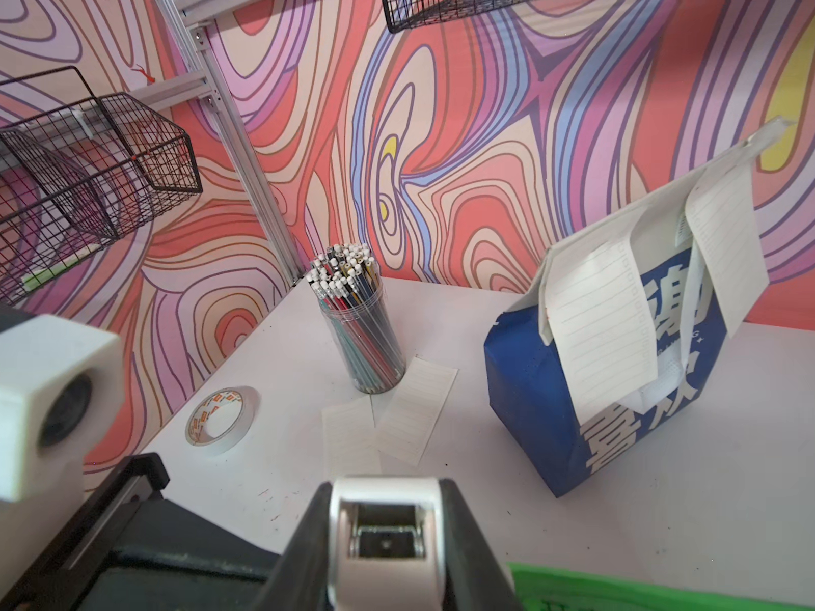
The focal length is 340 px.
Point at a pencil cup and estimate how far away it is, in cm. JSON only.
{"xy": [368, 339], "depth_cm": 42.6}
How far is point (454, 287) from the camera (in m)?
0.62
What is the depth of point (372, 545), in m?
0.08
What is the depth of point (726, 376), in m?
0.40
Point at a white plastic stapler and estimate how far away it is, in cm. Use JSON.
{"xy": [379, 490], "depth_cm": 8.7}
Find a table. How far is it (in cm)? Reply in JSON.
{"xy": [711, 476], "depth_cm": 32.7}
